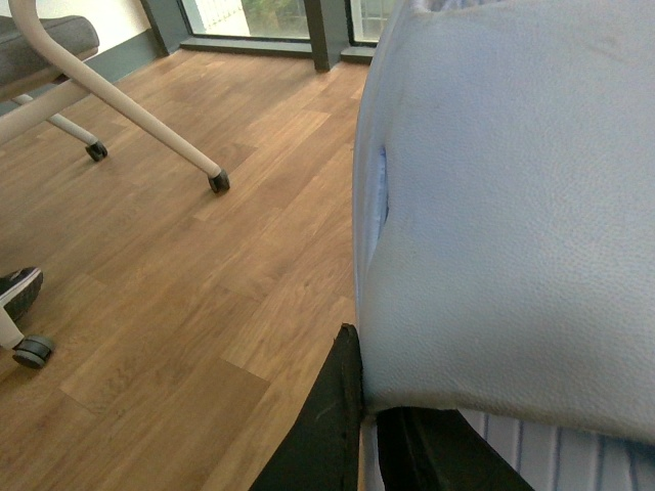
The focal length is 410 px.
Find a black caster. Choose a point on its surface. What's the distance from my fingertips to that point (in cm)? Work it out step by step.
Where the fingertips would meet: pixel (362, 337), depth ≈ 10.2 cm
Black caster: pixel (33, 353), depth ≈ 70.9 cm
Ahead = object depth - fingertip depth = 70.9 - 10.2 = 60.7 cm
Right of the fingertips ≈ -52.4 cm
Down from the fingertips ≈ 15.8 cm
Straight-line distance = sqrt(ahead^2 + right^2 + down^2) = sqrt(60.7^2 + (-52.4)^2 + 15.8^2) = 81.7 cm
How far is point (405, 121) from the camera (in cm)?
8.8
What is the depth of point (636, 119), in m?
0.067
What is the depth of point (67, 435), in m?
0.623
